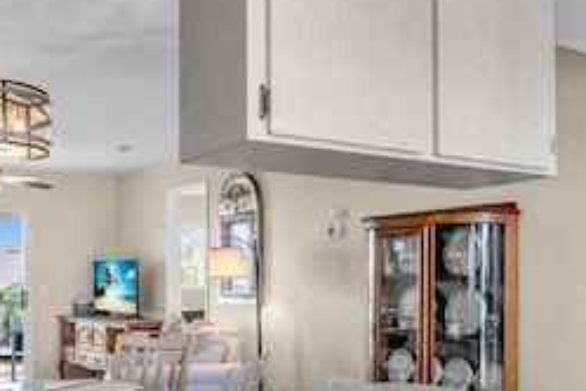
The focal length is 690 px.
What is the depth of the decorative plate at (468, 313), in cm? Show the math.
Edge pixels: (465, 289), (465, 337)
Real size ≈ 25.1 cm
Apparent size = 337 − 289 = 48 px
Depth = focal length × real size ÷ apparent size = 690 × 25.1 ÷ 48 = 360.8 cm
